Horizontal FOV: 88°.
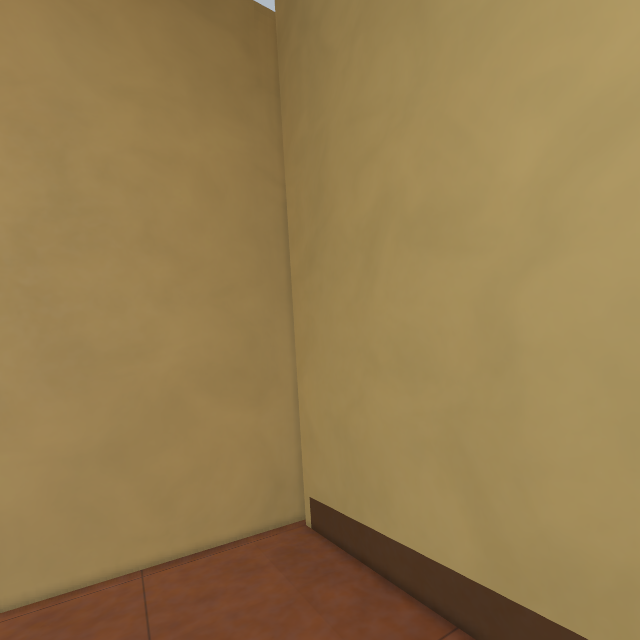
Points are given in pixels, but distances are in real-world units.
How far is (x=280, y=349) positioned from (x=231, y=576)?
911mm

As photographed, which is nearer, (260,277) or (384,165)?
(384,165)

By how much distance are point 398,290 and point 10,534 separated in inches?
57.69

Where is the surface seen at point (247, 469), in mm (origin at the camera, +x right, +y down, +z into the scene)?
(-323, 665, 1466)

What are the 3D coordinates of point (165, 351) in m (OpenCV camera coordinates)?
(-0.655, 0.133, 1.396)

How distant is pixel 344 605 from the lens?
928mm

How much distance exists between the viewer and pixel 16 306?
1181mm

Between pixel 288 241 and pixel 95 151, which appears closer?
pixel 95 151

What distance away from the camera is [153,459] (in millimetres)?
1295

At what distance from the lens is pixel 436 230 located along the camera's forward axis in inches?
36.04

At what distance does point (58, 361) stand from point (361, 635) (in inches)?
50.97

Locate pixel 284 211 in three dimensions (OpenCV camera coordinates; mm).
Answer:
(-199, -610, 1851)

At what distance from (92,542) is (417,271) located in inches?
56.46

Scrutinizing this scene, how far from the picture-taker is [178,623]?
906 mm

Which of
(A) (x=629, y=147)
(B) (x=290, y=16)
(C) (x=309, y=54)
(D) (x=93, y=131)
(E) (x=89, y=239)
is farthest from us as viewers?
(B) (x=290, y=16)

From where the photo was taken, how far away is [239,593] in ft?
3.347

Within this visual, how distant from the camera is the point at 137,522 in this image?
1.229 metres

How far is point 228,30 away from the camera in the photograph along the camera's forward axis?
191.4cm

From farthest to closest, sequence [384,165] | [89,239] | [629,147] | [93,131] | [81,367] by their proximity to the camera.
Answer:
1. [93,131]
2. [89,239]
3. [81,367]
4. [384,165]
5. [629,147]

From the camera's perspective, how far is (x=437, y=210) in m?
0.915

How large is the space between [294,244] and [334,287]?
466 mm

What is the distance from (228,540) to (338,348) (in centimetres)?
92.4

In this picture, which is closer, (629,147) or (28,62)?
(629,147)
